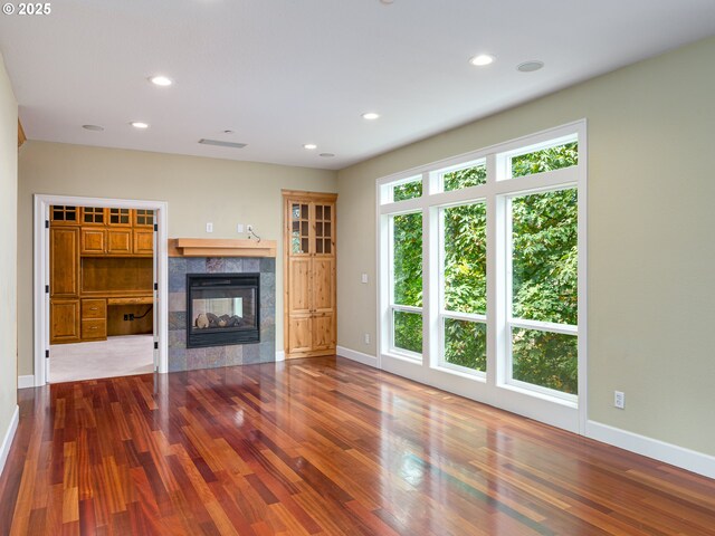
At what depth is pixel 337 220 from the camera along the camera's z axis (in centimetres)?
741

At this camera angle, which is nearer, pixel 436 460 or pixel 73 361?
pixel 436 460

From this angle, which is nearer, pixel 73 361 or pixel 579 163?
pixel 579 163

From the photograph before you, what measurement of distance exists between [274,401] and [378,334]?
1.93 metres

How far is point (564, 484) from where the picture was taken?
301 centimetres

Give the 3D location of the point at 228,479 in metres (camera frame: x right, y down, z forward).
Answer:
(-0.79, 1.29, 3.09)

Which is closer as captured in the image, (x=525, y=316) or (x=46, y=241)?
(x=525, y=316)

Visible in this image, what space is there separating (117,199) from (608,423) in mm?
5536

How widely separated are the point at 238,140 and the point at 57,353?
15.0 ft

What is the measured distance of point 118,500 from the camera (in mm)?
2816

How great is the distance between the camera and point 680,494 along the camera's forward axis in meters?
2.88

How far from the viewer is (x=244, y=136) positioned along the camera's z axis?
216 inches

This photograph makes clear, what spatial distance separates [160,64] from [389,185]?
3385mm

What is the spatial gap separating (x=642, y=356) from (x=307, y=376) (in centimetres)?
361

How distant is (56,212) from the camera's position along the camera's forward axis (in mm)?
8438

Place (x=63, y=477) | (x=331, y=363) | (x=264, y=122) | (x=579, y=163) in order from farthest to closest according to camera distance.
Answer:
(x=331, y=363)
(x=264, y=122)
(x=579, y=163)
(x=63, y=477)

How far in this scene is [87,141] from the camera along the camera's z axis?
564 cm

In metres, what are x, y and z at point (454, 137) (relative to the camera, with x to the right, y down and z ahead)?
(0.99, -1.33, 5.19)

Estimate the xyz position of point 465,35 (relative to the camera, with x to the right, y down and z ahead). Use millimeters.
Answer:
(652, -1409, 3074)

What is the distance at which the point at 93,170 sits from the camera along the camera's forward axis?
5.88 meters

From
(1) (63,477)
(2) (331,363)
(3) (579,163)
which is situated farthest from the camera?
(2) (331,363)

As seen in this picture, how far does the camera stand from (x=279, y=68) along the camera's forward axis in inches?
141

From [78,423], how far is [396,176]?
4124 mm
